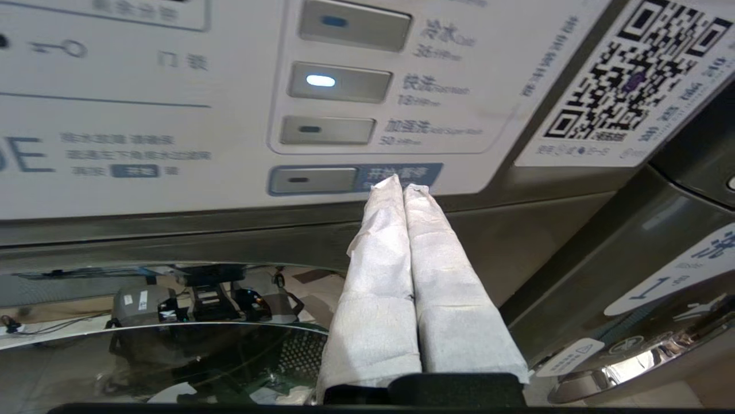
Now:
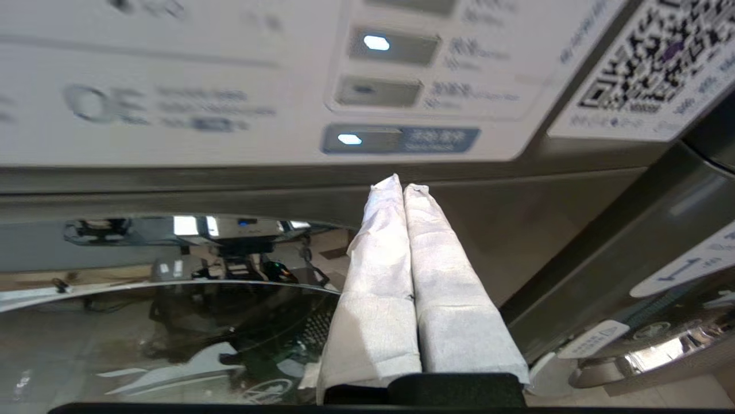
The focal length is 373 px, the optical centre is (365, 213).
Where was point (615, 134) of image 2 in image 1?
[583, 162]
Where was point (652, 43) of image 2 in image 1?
[615, 75]
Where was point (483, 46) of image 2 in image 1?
[440, 82]
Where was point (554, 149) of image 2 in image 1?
[522, 178]
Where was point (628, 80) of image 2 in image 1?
[593, 111]
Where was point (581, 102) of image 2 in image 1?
[547, 133]
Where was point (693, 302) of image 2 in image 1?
[665, 315]
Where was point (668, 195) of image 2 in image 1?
[637, 216]
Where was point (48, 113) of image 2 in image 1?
out of view
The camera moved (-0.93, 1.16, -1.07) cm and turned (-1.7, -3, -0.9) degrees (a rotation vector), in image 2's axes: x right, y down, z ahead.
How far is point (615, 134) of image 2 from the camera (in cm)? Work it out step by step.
Match in image 1: (583, 162)
Lens distortion: small
Corrected for the turn = (583, 162) rotated by (1.7, 3, 0.9) degrees = (612, 153)
Disparity in y = 153 - 134 = 19 px
Pixels from centre = 153 - 213 = -60 px
Depth = (focal length * move down - pixels from centre * move ahead) / disparity = (373 * 1.16 - (-60) * (-1.07)) / 19 = (432.68 - 64.2) / 19 = 368.48 / 19 = 19.4 cm
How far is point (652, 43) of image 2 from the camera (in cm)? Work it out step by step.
Match in image 1: (615, 75)
Lens distortion: small
Corrected for the turn = (615, 75) rotated by (1.7, 3, 0.9) degrees = (650, 61)
Disparity in y = 61 - 43 = 18 px
Pixels from centre = 61 - 213 = -152 px
Depth = (focal length * move down - pixels from centre * move ahead) / disparity = (373 * 1.16 - (-152) * (-1.07)) / 18 = (432.68 - 162.64) / 18 = 270.04 / 18 = 15.0 cm
